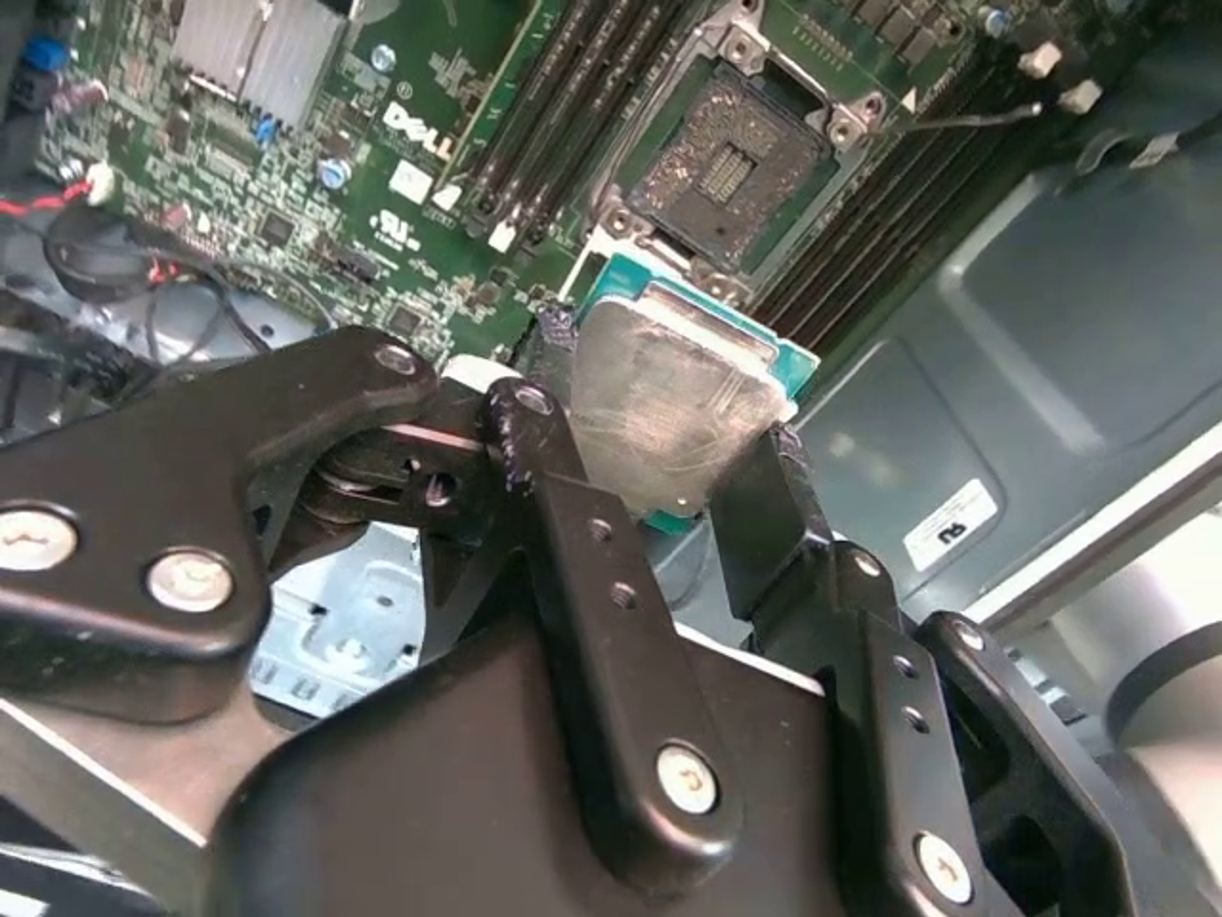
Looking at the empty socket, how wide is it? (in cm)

4.7

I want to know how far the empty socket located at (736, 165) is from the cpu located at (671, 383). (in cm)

16.5

